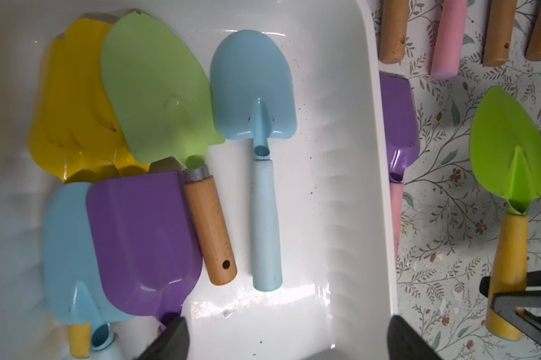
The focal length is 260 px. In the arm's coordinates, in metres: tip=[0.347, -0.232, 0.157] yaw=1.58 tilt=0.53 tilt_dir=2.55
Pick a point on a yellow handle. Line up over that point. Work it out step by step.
Yellow handle: at (509, 264)
Spot straight below the gripper: (237, 241)
Gap right in the picture ≈ 0.214 m
Gap up in the picture ≈ -0.018 m
Picture right, in the arm's axes = (cos(yaw), sin(yaw)) = (cos(1.58), sin(1.58)) = (-0.009, 1.000)
Picture up, in the arm's axes = (-sin(yaw), cos(yaw)) = (-1.000, -0.009)
Move = gap right × picture right + gap up × picture up = 0.214 × (-0.009, 1.000) + (-0.018) × (-1.000, -0.009) = (0.016, 0.214) m
New position = tip + move = (0.347, -0.232) + (0.016, 0.214) = (0.363, -0.018) m
Length of the move = √(0.016² + 0.214²) = 0.215 m
Already lined up (within 0.02 m)? 0.215 ≥ 0.02, so no
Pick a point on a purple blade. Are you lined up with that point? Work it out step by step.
Purple blade: at (145, 242)
Spot straight below the gripper: (237, 241)
Gap right in the picture ≈ -0.063 m
Gap up in the picture ≈ 0.013 m
Picture right, in the arm's axes = (cos(yaw), sin(yaw)) = (cos(1.58), sin(1.58)) = (-0.009, 1.000)
Picture up, in the arm's axes = (-sin(yaw), cos(yaw)) = (-1.000, -0.009)
Move = gap right × picture right + gap up × picture up = -0.063 × (-0.009, 1.000) + 0.013 × (-1.000, -0.009) = (-0.012, -0.063) m
New position = tip + move = (0.347, -0.232) + (-0.012, -0.063) = (0.335, -0.295) m
Length of the move = √((-0.012)² + (-0.063)²) = 0.064 m
Lined up (within 0.02 m)? 0.064 ≥ 0.02, so no
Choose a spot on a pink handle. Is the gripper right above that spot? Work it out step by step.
Pink handle: at (451, 33)
Spot straight below the gripper: (237, 241)
Gap right in the picture ≈ 0.209 m
Gap up in the picture ≈ 0.184 m
Picture right, in the arm's axes = (cos(yaw), sin(yaw)) = (cos(1.58), sin(1.58)) = (-0.009, 1.000)
Picture up, in the arm's axes = (-sin(yaw), cos(yaw)) = (-1.000, -0.009)
Move = gap right × picture right + gap up × picture up = 0.209 × (-0.009, 1.000) + 0.184 × (-1.000, -0.009) = (-0.186, 0.207) m
New position = tip + move = (0.347, -0.232) + (-0.186, 0.207) = (0.161, -0.025) m
Length of the move = √((-0.186)² + 0.207²) = 0.278 m
Lined up (within 0.02 m)? 0.278 ≥ 0.02, so no
